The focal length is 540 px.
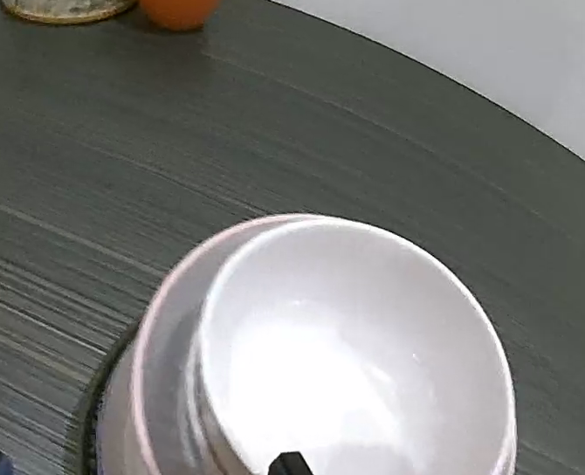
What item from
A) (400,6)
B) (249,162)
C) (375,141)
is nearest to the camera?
(249,162)

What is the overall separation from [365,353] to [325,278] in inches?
1.14

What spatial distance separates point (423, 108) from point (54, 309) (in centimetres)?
36.4

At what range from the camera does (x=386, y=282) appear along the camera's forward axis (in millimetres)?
187

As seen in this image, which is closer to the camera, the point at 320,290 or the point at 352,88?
the point at 320,290

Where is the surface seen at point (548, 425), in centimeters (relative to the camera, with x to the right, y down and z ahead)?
(17.4, 11.0, 30.7)

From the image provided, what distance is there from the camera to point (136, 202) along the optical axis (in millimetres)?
306

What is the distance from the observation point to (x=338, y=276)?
0.185 meters

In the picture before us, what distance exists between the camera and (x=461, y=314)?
18.3 centimetres

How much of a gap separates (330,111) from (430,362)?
0.916 ft

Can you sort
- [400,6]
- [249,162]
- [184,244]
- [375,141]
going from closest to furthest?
[184,244], [249,162], [375,141], [400,6]

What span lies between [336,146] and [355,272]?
224mm

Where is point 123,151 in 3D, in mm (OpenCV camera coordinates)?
(-105, -56, 328)

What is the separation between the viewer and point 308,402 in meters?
0.167

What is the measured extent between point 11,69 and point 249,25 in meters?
0.219

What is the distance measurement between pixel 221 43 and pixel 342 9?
0.149 meters

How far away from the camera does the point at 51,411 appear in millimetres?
217

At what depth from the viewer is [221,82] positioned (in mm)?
404

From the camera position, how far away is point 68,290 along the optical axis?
25.7cm

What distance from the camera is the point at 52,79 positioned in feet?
1.168

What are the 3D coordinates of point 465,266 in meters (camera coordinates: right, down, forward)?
(0.122, 0.017, 0.363)

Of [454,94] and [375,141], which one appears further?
[454,94]

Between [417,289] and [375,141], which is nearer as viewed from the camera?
[417,289]
